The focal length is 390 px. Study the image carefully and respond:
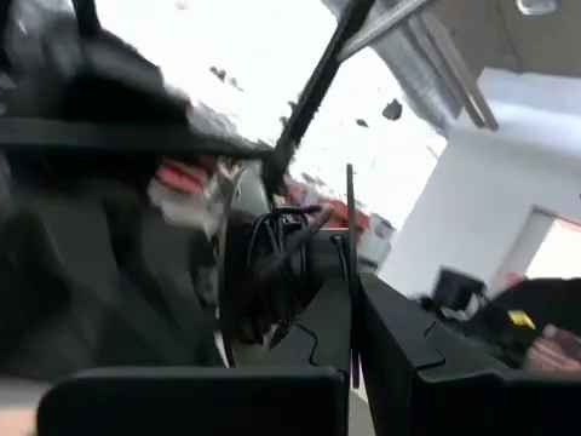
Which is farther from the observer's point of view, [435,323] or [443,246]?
[443,246]

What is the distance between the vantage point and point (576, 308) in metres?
0.622

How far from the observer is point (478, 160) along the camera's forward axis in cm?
353.7

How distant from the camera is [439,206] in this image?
366.1 centimetres

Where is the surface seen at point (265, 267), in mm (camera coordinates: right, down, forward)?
(-7, 15, 119)

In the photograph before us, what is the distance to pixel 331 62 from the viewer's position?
0.653m

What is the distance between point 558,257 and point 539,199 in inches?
19.88

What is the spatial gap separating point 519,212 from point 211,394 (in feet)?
12.395

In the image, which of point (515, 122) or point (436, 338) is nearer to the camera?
point (436, 338)

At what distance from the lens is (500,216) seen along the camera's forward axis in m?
3.336

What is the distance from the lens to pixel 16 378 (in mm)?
129

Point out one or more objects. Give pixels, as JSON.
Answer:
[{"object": "strand", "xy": [351, 230]}]

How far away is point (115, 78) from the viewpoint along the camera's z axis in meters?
0.162

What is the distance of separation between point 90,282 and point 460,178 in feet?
12.703

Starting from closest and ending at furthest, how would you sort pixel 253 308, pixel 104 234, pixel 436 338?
pixel 436 338
pixel 253 308
pixel 104 234

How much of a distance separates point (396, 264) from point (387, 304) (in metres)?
3.879

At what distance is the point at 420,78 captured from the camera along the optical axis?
137.61 inches

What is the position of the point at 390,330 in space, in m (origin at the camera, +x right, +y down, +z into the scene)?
(0.018, 0.020, 0.069)
